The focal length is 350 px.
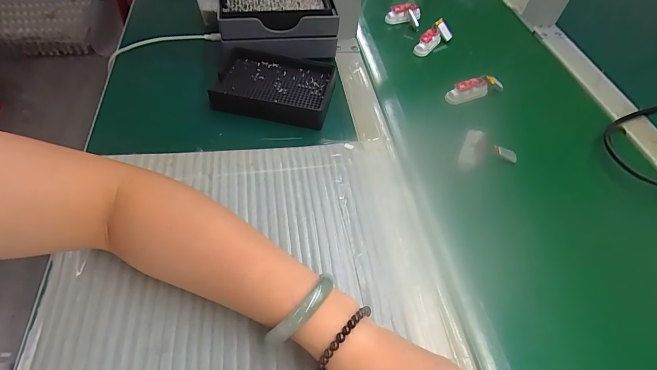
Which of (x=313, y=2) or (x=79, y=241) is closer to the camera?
(x=79, y=241)

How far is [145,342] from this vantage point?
0.264m

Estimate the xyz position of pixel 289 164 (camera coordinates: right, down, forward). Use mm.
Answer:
(-43, -23, 381)

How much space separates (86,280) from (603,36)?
0.781 metres

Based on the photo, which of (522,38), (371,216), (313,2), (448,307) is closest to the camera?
(448,307)

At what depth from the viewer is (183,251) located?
0.250 meters

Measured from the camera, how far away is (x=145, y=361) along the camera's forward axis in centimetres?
25.7

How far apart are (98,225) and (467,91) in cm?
43.6

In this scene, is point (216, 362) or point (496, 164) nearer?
point (216, 362)

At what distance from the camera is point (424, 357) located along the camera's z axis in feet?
0.729

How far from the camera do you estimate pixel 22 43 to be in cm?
161.6

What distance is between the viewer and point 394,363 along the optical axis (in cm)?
21.7

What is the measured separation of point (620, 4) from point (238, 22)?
57.5 centimetres

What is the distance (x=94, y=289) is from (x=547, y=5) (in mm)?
712

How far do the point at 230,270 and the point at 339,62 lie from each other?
361 mm

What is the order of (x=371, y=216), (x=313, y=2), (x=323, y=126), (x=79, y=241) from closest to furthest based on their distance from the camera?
1. (x=79, y=241)
2. (x=371, y=216)
3. (x=323, y=126)
4. (x=313, y=2)

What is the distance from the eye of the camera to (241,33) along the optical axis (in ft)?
1.437

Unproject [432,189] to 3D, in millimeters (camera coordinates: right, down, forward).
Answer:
(177, 7, 589)

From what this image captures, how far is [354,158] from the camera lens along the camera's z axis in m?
0.392

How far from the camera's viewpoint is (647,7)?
1.745 feet

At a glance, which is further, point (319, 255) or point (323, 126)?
point (323, 126)

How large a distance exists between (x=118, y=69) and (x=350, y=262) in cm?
43.3

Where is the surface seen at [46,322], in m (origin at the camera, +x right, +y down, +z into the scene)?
(-0.220, 0.107, 0.271)
